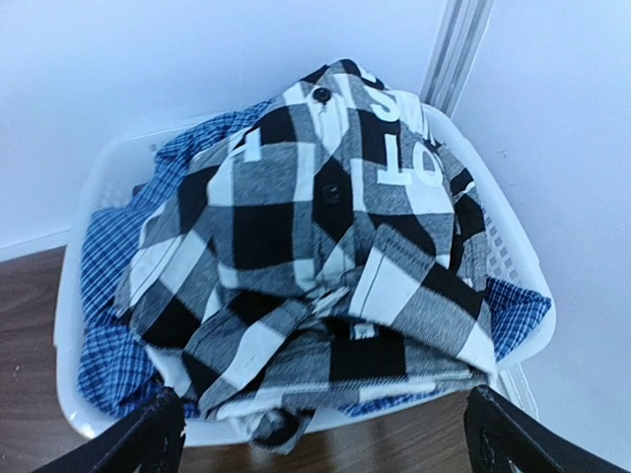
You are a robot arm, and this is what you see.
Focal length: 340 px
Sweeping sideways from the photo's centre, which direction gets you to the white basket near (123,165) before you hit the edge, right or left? Left
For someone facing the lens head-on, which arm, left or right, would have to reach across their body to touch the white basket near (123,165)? Left
